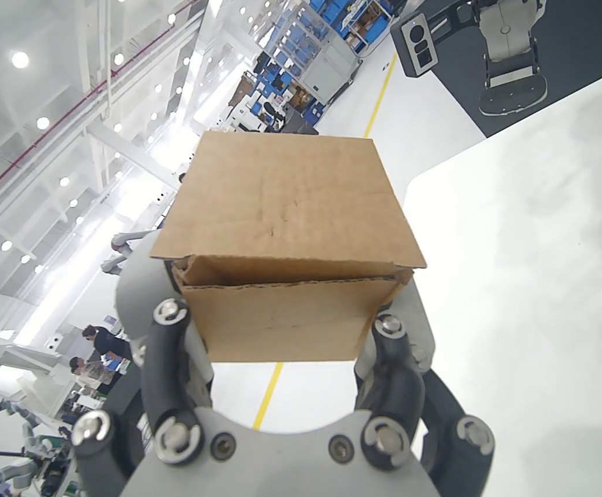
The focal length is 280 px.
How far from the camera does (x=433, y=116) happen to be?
2.39 m

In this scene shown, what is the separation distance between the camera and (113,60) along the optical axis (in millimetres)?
5502

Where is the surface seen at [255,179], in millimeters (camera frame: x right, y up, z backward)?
(-17, 26, -103)

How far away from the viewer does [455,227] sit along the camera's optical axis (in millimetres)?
586

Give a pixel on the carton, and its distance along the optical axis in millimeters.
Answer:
(282,234), 85 millimeters

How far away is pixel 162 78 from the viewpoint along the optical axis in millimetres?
6924

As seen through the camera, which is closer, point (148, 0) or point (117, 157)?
point (148, 0)

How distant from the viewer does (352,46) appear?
6636 millimetres

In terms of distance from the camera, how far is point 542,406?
31.6cm

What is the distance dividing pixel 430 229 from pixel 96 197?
8296 millimetres

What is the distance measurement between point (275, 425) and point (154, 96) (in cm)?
827.2

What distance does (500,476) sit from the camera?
30.5cm

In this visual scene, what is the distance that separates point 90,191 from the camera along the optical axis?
6645mm

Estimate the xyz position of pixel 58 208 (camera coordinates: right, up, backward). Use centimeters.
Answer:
(-580.8, 97.5, -610.5)

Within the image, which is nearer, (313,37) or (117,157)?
(313,37)

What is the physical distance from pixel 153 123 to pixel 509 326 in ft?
28.98

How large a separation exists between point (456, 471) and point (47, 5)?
6.95 metres
